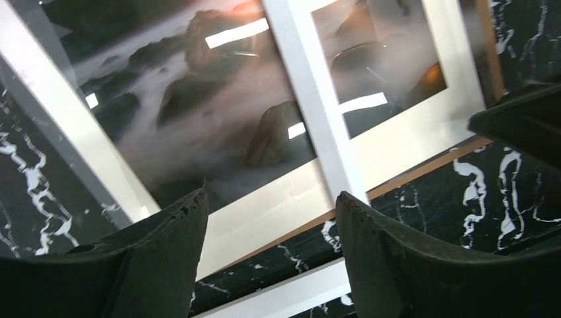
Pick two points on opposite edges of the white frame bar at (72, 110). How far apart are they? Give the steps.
Actual span ≈ 2.6 cm
Edge pixels: (54, 123), (82, 103)
Apparent span = sqrt((82 - 54)^2 + (123 - 103)^2) = 34 px
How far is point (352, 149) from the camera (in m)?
0.236
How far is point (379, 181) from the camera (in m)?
0.250
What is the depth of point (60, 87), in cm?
19.9
